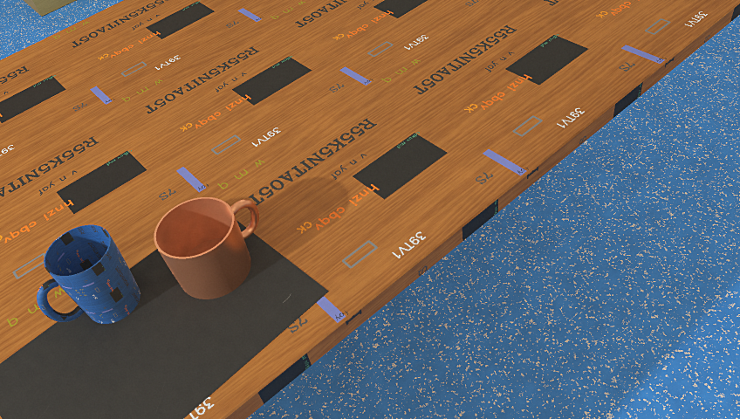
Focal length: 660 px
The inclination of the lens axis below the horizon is 46°.
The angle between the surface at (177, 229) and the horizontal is 89°.
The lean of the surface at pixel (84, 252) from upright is 3°.
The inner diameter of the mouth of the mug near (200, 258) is 3.4 inches.
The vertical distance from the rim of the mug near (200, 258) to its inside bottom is 2.7 inches.
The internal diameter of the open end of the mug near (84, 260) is 2.7 inches.
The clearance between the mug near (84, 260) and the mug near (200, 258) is 1.6 inches.
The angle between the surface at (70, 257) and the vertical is 2°.
